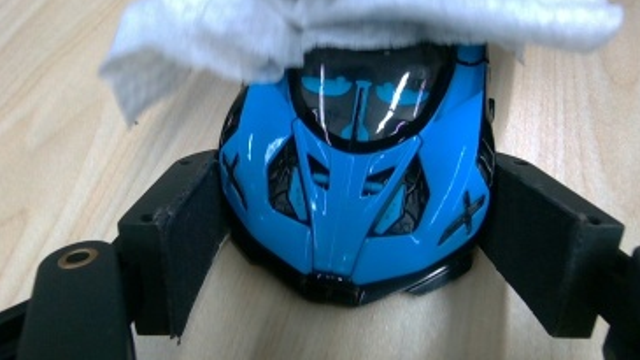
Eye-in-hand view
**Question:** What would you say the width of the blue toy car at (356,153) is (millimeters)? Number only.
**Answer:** 59

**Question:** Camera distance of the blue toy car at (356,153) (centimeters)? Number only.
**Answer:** 8.3

